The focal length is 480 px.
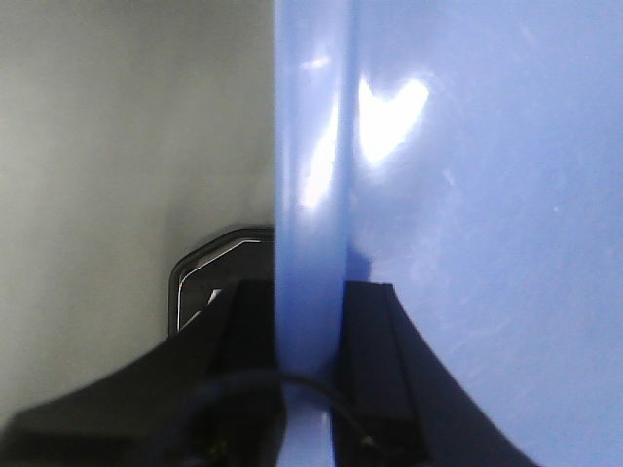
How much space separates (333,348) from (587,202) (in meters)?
0.107

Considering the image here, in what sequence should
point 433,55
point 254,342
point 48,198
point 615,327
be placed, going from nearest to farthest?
point 254,342
point 433,55
point 615,327
point 48,198

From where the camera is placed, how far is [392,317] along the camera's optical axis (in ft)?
0.318

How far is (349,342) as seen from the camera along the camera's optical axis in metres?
0.088

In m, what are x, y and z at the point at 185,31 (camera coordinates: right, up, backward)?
(-0.227, 0.357, -0.959)

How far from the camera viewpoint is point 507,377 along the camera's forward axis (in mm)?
163

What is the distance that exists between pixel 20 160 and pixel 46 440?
0.984 m

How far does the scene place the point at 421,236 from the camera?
14.6 centimetres

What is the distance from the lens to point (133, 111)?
983mm

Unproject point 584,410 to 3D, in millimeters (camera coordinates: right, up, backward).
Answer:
(101, -71, -172)

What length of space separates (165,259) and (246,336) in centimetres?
95.8

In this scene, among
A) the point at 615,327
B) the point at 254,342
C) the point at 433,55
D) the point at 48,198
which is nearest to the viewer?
the point at 254,342

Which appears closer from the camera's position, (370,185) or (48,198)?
(370,185)

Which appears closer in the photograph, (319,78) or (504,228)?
(319,78)

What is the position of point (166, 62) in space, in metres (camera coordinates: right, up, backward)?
(-0.269, 0.301, -0.977)

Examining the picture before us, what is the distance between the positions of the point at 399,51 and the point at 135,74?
0.942 m

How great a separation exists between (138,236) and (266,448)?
954mm

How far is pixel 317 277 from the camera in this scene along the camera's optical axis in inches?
3.62

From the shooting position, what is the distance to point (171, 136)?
1.010 metres

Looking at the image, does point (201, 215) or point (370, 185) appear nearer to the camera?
point (370, 185)

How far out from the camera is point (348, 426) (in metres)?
0.071

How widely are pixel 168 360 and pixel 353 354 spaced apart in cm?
3.1

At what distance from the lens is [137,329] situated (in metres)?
0.992
